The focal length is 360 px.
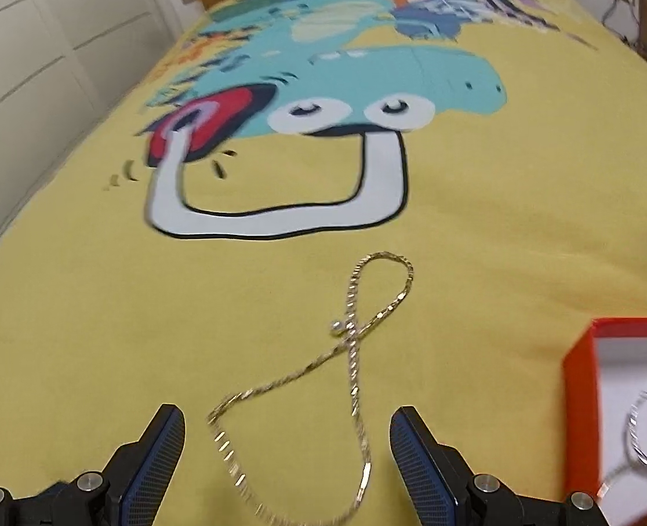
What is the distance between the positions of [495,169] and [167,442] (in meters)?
0.259

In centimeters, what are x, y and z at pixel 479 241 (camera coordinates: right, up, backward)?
(9.2, 1.5, -19.7)

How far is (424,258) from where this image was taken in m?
0.199

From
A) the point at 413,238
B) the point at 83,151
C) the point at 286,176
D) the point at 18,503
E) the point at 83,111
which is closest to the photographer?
the point at 18,503

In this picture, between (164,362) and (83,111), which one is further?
(83,111)

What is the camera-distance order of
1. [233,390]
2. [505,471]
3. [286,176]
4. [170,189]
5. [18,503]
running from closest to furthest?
[18,503] → [505,471] → [233,390] → [286,176] → [170,189]

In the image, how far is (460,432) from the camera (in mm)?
135

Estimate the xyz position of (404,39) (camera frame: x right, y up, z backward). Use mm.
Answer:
(147, 389, -519)

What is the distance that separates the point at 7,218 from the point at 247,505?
3.443 feet

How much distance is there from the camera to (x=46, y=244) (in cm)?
35.4

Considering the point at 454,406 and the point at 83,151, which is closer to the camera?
the point at 454,406

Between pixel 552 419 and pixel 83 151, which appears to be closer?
pixel 552 419

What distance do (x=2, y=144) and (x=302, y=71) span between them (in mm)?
888

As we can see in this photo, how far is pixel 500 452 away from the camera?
126mm

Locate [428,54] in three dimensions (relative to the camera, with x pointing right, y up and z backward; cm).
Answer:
(15.8, 30.7, -44.1)

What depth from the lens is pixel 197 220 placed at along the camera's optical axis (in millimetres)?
272

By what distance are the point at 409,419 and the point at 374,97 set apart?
0.332 meters

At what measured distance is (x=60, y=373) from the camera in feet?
0.679

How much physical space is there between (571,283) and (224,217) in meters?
0.240

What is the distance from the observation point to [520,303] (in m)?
0.167

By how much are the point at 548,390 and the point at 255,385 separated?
14.7cm

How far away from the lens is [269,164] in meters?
0.295

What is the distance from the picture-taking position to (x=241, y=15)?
0.941 meters
